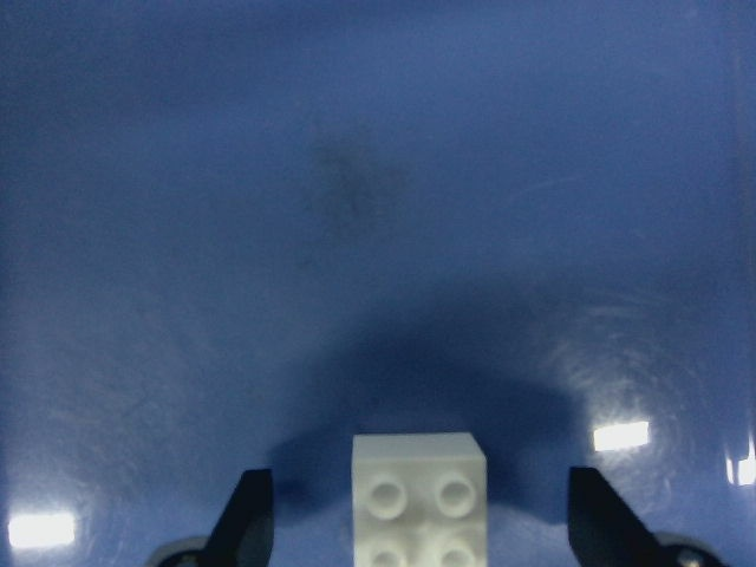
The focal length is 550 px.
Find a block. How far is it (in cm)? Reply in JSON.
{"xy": [418, 484], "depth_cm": 12.9}
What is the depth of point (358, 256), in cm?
14.6
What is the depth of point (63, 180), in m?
0.143
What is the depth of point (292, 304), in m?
0.146
